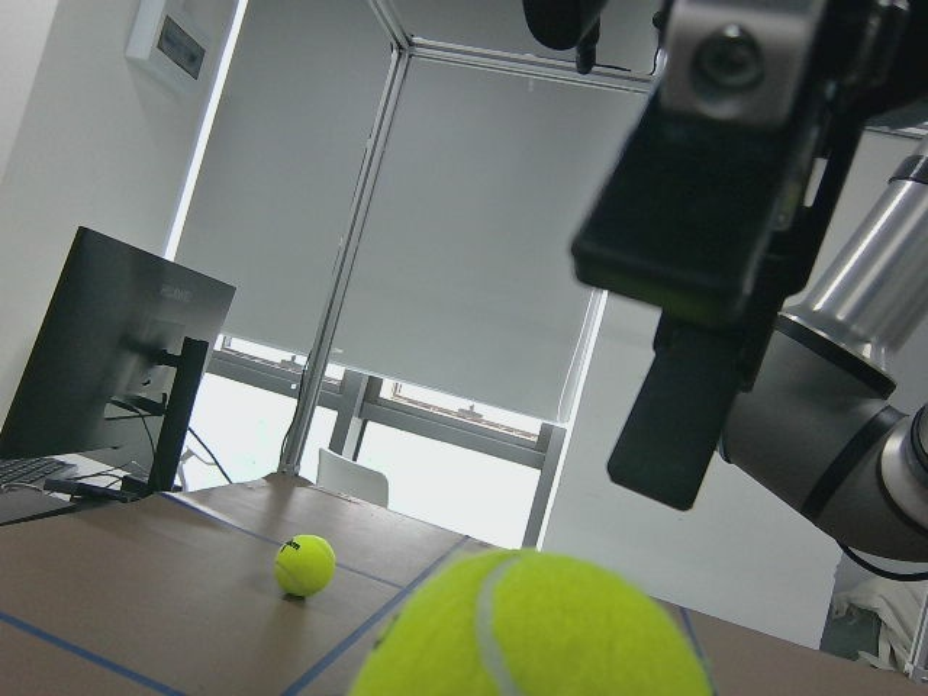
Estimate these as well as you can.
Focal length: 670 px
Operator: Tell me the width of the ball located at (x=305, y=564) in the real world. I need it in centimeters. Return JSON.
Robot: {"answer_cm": 6.5}
